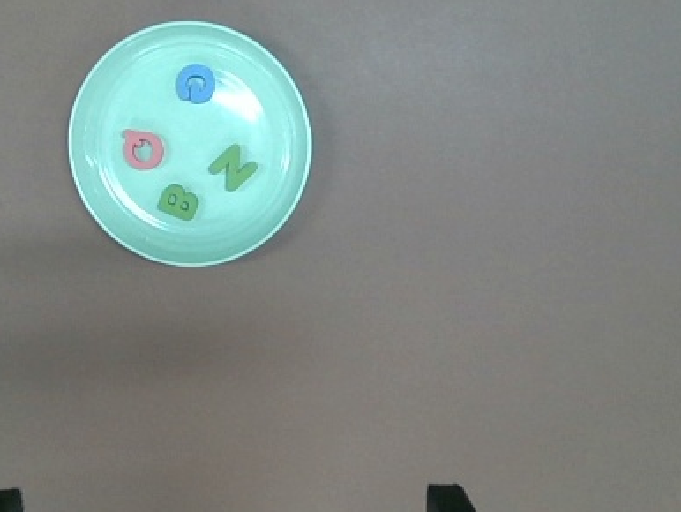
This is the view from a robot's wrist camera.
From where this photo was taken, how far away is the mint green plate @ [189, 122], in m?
The camera is separated from the mint green plate @ [189, 122] by 0.574 m.
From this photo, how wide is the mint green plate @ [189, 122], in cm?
Width-wise, the mint green plate @ [189, 122] comes in at 19.8 cm.
